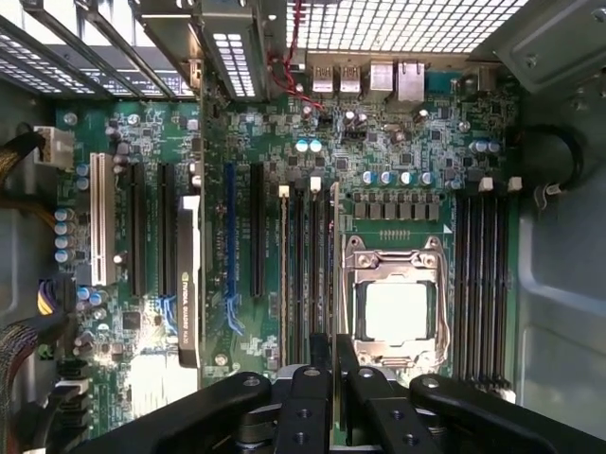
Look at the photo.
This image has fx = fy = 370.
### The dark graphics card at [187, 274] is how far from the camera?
187mm

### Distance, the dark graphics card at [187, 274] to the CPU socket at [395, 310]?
144mm

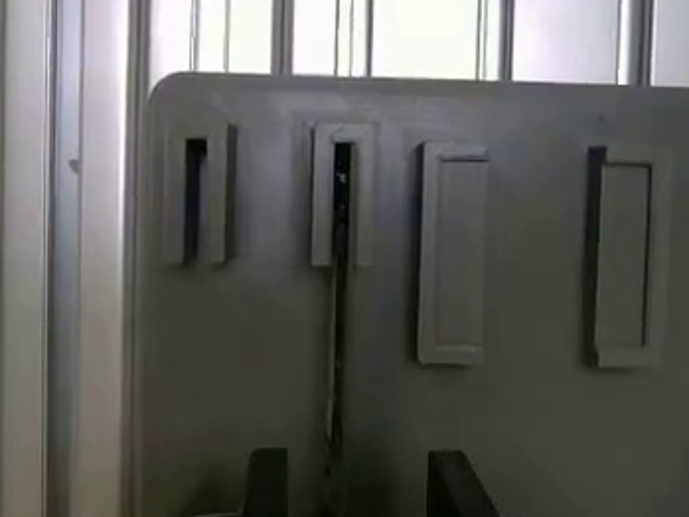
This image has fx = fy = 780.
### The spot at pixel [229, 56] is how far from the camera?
215mm

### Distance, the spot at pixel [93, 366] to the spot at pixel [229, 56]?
95mm

